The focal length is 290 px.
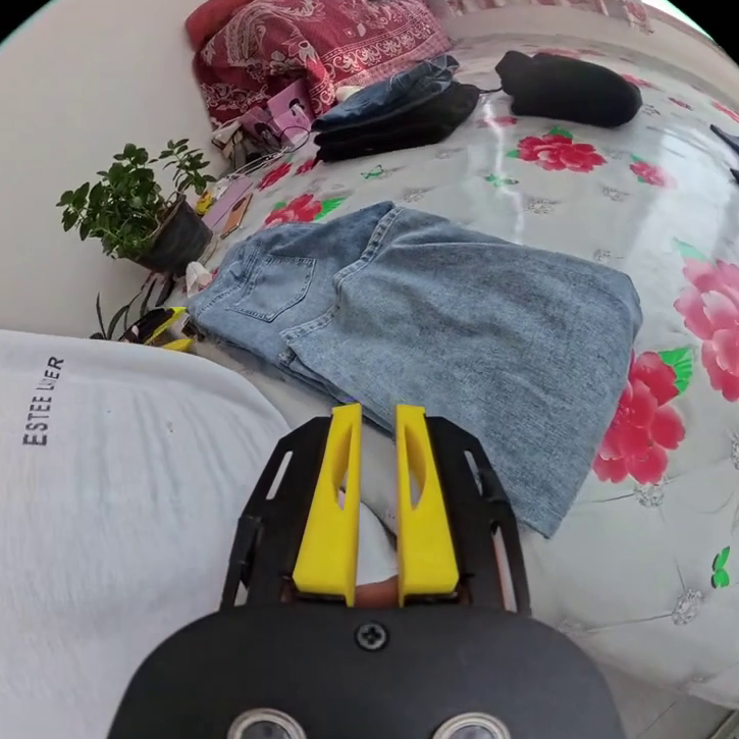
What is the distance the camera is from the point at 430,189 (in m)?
0.498

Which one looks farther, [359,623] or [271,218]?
[271,218]

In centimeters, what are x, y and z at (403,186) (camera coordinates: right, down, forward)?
(7.2, -38.4, 54.2)

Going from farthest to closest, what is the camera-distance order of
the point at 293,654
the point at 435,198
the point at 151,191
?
the point at 151,191
the point at 435,198
the point at 293,654

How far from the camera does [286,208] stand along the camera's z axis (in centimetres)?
76.0

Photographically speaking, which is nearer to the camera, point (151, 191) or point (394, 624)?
point (394, 624)

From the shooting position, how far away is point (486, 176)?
44.9 centimetres

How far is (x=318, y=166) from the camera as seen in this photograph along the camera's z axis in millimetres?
804

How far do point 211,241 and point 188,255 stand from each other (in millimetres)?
120

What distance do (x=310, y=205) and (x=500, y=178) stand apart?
471 mm

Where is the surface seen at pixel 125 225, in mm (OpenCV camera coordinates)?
(-778, -510, 677)

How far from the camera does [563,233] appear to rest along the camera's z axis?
333 millimetres

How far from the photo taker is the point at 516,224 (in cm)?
37.5

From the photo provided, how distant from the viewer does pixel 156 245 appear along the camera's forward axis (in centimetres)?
73.8

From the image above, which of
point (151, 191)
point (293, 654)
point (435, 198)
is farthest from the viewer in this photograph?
point (151, 191)

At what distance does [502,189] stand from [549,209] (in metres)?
0.098

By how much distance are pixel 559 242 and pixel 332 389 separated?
1.204 feet

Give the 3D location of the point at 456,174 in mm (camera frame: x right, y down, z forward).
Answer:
(169, -384, 487)

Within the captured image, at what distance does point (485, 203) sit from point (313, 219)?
401mm

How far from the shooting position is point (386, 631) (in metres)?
0.039

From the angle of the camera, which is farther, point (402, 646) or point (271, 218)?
point (271, 218)

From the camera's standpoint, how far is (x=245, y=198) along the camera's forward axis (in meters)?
1.004

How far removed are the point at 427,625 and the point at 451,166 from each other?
2.227 feet
